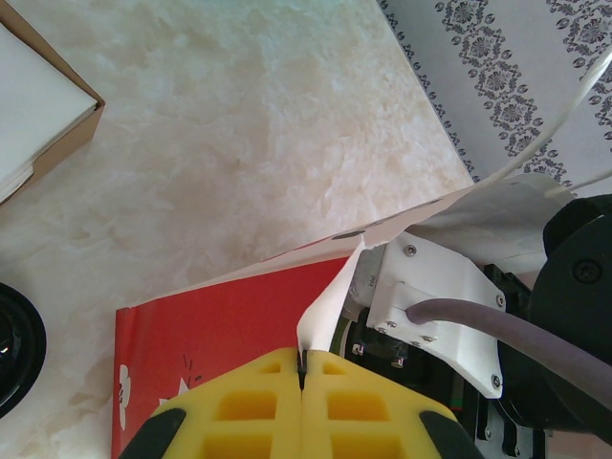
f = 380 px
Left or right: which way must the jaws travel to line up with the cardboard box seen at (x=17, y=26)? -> left
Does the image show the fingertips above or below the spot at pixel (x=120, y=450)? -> above
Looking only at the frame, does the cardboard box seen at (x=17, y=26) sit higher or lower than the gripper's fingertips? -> higher
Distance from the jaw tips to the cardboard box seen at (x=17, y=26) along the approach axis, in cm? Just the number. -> 20
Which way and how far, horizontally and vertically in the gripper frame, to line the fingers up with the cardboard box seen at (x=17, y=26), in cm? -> 18 to the left; 9 up
